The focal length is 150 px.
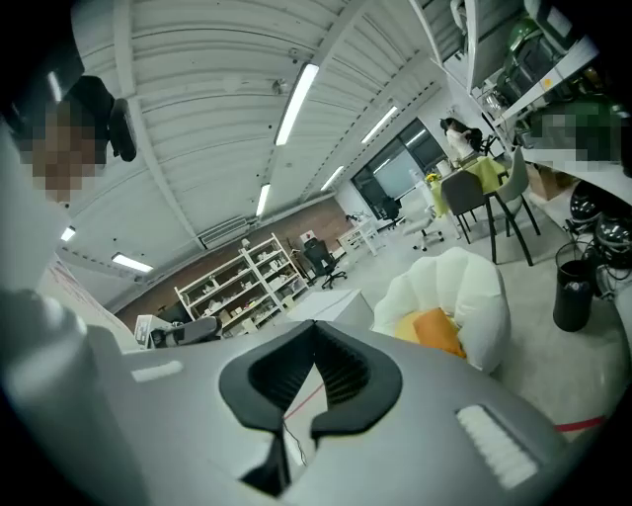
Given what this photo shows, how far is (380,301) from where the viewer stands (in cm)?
103.6

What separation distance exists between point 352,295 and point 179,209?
9.017ft

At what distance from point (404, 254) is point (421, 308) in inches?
68.21

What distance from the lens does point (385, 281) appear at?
1.971 meters

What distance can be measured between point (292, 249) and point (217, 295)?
2472mm

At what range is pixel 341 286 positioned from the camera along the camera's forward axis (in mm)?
2915

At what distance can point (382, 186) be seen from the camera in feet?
16.721

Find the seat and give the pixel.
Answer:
(464, 282)

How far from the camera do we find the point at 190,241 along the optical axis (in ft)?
9.521

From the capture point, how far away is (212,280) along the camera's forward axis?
10.122ft

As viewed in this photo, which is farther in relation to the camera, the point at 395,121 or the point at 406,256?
the point at 395,121

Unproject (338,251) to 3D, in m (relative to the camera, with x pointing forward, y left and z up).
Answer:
(5.260, -0.764, -0.256)

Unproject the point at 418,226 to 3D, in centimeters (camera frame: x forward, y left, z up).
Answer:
(186.1, -143.0, 24.6)

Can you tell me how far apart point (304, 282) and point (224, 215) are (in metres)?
2.716

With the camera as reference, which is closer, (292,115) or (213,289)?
(292,115)

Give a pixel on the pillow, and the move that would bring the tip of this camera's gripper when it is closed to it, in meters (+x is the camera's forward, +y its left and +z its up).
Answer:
(436, 331), offset (0.393, -0.541, -0.335)

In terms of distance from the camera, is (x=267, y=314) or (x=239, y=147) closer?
(x=239, y=147)

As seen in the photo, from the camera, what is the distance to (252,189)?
10.126ft

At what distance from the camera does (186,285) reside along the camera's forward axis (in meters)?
3.150
